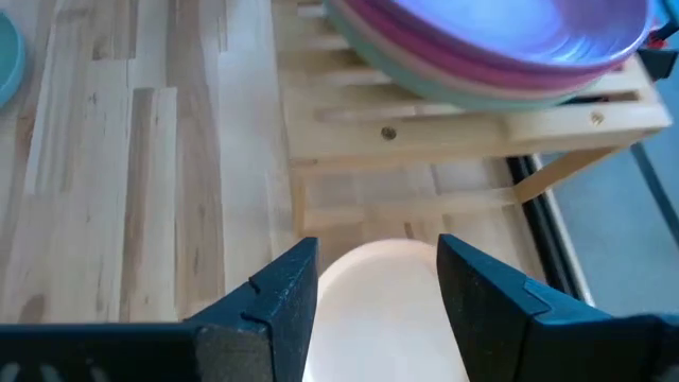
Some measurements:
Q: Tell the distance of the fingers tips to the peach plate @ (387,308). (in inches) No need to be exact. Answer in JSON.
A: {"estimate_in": 9}
